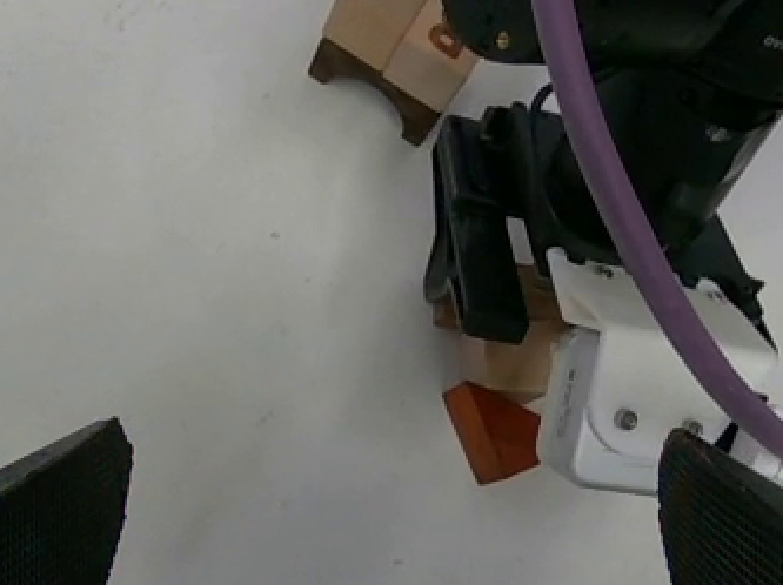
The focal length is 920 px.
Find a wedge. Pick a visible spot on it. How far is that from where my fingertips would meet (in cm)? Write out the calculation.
Where the fingertips would meet: at (387, 446), depth ≈ 14.9 cm
Wedge: at (494, 433), depth ≈ 36.2 cm
Forward = object depth − fingertip depth = 36.2 − 14.9 = 21.3 cm
Right of the fingertips ≈ 3.4 cm
Down from the fingertips ≈ 2.0 cm
Total distance = √(forward² + right² + down²) = √(21.3² + 3.4² + 2.0²) = 21.7 cm
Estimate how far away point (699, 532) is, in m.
0.125
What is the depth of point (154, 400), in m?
0.349
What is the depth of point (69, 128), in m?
0.366
